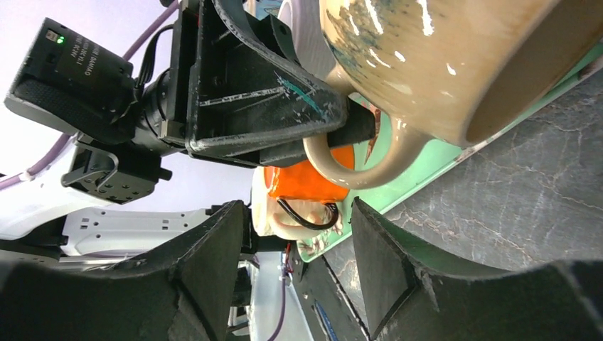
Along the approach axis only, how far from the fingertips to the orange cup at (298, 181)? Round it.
Around 0.11 meters forward.

